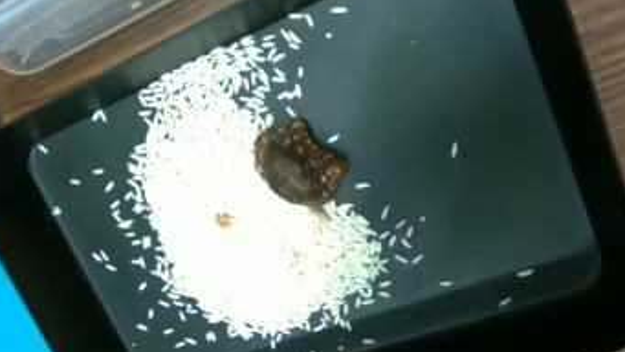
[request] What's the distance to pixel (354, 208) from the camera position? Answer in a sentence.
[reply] Pixel (354, 208) sits 28.4 centimeters from the camera.
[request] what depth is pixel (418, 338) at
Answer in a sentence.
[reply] Seen from the camera, pixel (418, 338) lies at a depth of 29.5 centimeters.
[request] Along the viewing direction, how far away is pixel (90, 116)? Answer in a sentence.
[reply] In this image, the depth of pixel (90, 116) is roughly 29.5 centimeters.
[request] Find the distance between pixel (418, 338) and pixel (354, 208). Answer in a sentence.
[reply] Pixel (354, 208) lies at a distance from pixel (418, 338) of about 7.4 centimeters.
